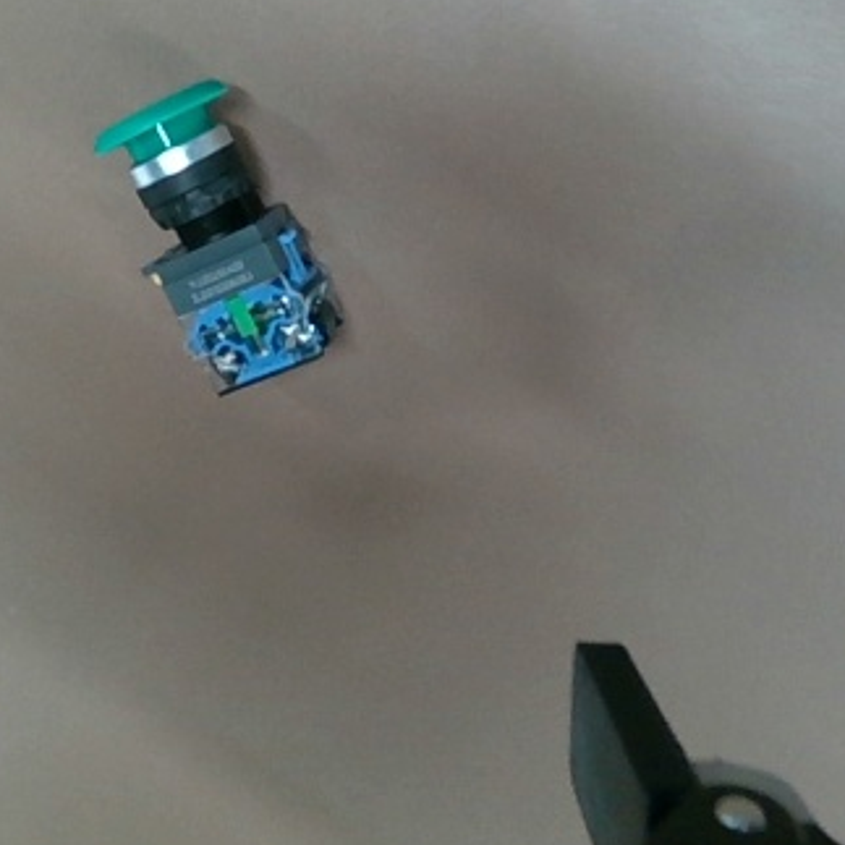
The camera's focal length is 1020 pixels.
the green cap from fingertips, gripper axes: 3.3 cm left, 9.3 cm up, 10.5 cm forward
